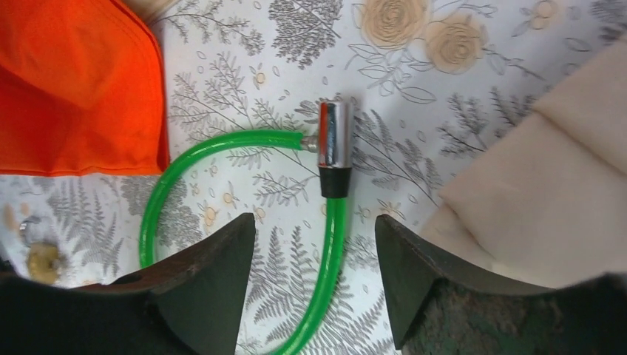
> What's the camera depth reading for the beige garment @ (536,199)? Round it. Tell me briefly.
Depth: 12 centimeters.
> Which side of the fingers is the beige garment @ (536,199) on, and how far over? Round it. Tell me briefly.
9 centimeters right or so.
